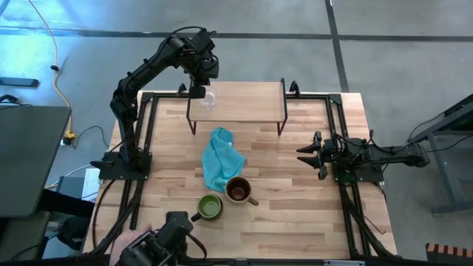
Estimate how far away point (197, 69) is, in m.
0.82
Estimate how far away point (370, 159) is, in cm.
83.7
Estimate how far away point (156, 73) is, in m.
0.72
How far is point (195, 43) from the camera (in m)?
0.76
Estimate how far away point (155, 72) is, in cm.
71.3
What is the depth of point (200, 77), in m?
0.86
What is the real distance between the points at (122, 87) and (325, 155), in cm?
70.8
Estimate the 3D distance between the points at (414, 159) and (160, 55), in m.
0.98
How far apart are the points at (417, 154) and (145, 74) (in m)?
0.97
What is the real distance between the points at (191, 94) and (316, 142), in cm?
49.8
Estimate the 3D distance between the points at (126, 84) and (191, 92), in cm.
23.1
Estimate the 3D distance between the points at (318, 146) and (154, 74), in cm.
62.5
